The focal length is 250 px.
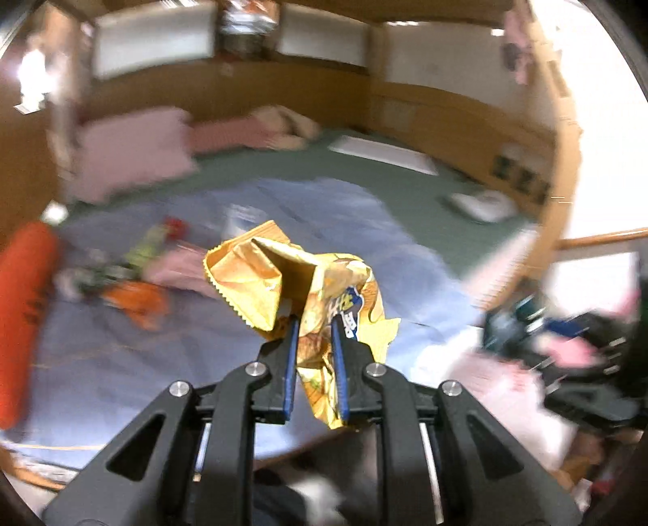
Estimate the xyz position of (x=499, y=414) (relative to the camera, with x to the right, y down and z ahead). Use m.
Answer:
(0.323, 0.268, 0.279)

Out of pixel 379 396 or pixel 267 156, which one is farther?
pixel 267 156

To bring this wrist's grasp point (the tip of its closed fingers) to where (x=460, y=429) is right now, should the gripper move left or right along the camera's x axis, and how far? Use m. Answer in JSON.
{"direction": "right", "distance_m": 0.039}

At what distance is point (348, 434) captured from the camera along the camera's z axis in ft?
0.867

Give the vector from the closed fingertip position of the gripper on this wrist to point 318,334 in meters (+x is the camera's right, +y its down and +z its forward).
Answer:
(0.002, -0.002, -0.020)

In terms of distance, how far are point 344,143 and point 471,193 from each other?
724mm

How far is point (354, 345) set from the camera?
91 millimetres

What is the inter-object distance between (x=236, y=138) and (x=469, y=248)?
3.393 ft

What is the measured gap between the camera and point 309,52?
1.198 metres

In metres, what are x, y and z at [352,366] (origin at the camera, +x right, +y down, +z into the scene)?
(0.013, 0.036, 0.080)

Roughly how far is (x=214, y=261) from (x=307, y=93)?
166.3cm

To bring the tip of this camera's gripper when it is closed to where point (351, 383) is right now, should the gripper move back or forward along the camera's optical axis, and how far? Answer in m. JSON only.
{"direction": "back", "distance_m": 0.058}

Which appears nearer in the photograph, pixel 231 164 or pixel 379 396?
pixel 379 396

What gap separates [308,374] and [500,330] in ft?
0.592

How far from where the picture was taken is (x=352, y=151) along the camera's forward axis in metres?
1.160

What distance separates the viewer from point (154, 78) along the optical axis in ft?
2.745

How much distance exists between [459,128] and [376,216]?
3.286 ft

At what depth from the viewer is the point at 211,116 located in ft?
3.796

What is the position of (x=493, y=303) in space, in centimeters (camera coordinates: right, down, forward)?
(43.9, 10.3, 48.9)

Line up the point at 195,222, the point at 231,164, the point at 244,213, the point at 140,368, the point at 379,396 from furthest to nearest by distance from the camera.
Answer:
the point at 231,164
the point at 195,222
the point at 244,213
the point at 140,368
the point at 379,396

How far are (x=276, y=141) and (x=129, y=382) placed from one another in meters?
1.084

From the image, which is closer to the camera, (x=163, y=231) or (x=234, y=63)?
(x=163, y=231)

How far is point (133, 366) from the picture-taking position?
10.65 inches

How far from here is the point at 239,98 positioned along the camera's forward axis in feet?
3.858

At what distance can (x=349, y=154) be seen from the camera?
43.69 inches

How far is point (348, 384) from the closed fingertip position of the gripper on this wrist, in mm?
60

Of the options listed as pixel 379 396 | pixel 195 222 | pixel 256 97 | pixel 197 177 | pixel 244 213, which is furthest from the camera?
pixel 256 97
